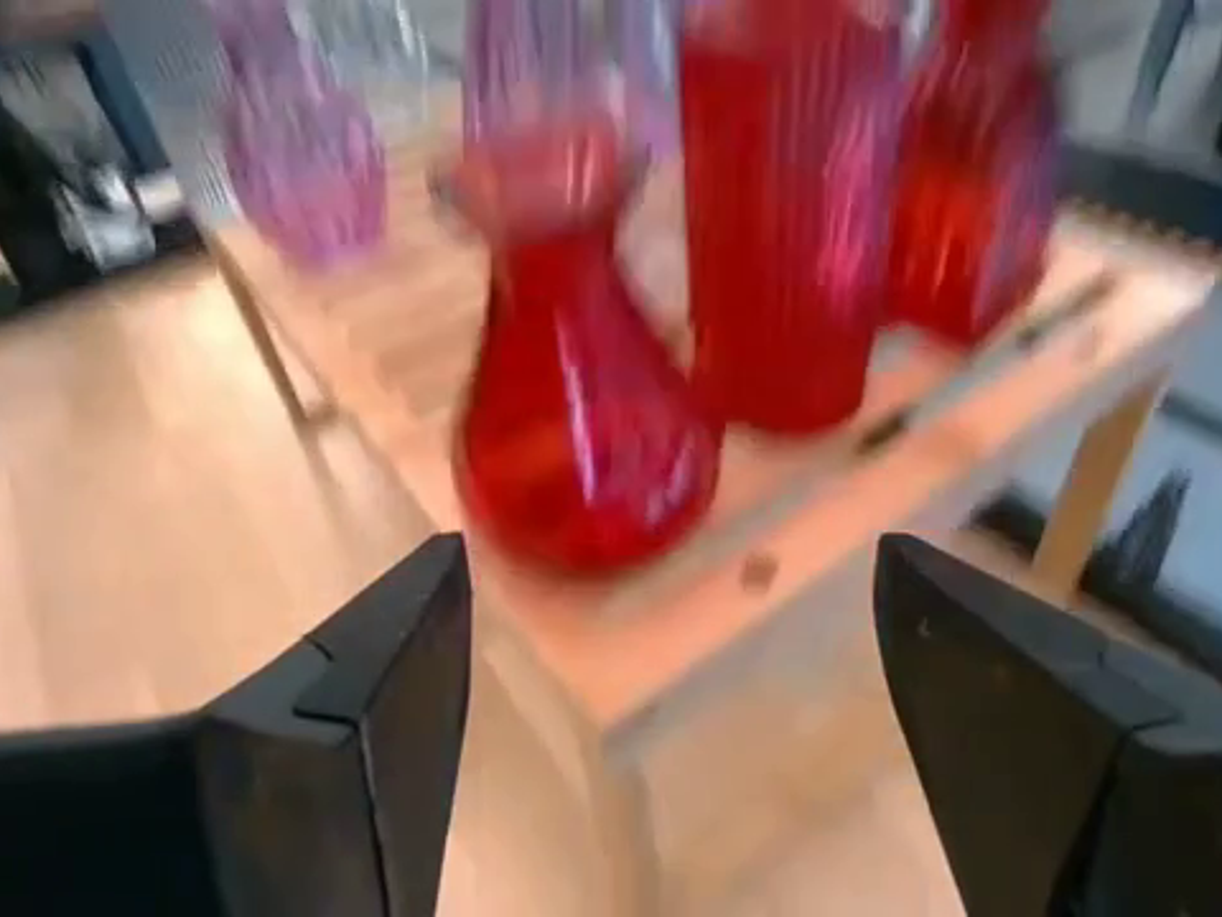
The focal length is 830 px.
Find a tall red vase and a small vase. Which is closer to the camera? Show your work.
Tall red vase: pixel (793, 62), depth ≈ 17.6 cm
Small vase: pixel (301, 136), depth ≈ 32.5 cm
Depths: 17.6 < 32.5
Closer to the camera: tall red vase
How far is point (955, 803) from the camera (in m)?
0.086
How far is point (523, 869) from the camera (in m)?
0.324
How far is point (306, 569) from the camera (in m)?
0.451
